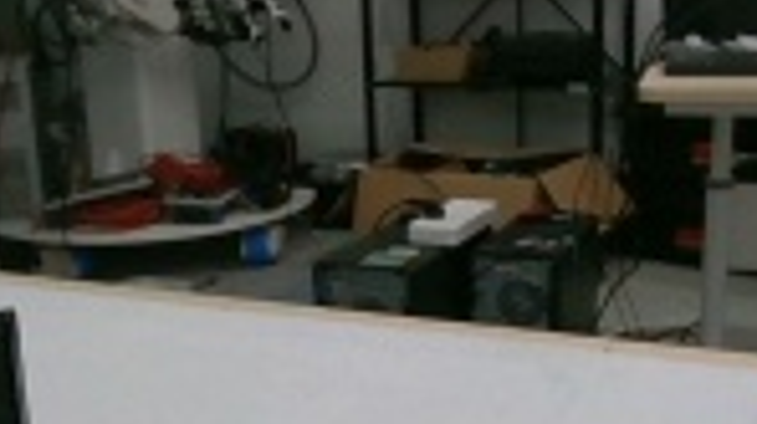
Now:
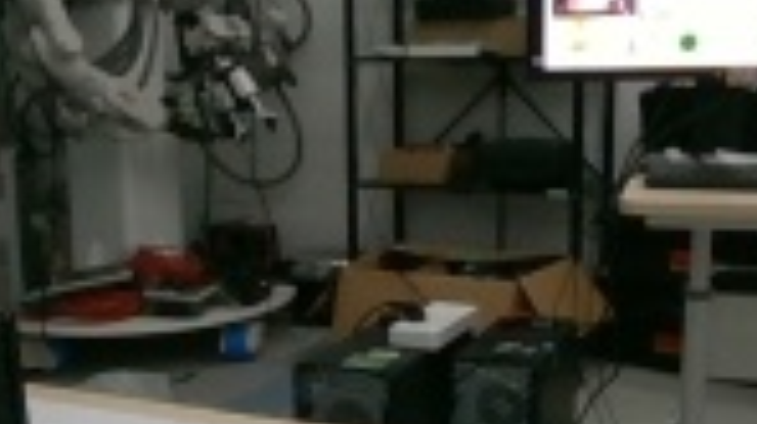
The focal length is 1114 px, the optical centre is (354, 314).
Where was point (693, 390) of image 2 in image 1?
[713, 278]
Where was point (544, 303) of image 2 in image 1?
[565, 199]
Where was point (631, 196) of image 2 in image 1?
[650, 84]
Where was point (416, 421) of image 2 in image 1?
[435, 313]
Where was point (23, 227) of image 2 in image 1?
[40, 137]
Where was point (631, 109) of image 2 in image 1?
out of view
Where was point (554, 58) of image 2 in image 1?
out of view
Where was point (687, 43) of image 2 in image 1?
out of view
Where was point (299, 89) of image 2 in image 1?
out of view
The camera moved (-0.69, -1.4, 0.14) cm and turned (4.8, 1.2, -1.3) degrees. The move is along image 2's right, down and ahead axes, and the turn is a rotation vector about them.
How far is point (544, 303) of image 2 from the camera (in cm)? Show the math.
In image 1: (565, 199)
Lens distortion: small
Corrected for the turn = (565, 199) rotated by (-4.8, -1.2, 1.3) degrees = (541, 297)
Parallax in y = 297 - 303 = -6 px, too small to triangulate
Estimated depth ≈ 275.3 cm
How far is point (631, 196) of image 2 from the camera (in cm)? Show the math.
In image 1: (650, 84)
Lens distortion: small
Corrected for the turn = (650, 84) rotated by (-4.8, -1.2, 1.3) degrees = (625, 187)
Parallax in y = 187 - 196 = -9 px, too small to triangulate
Estimated depth ≈ 149.9 cm
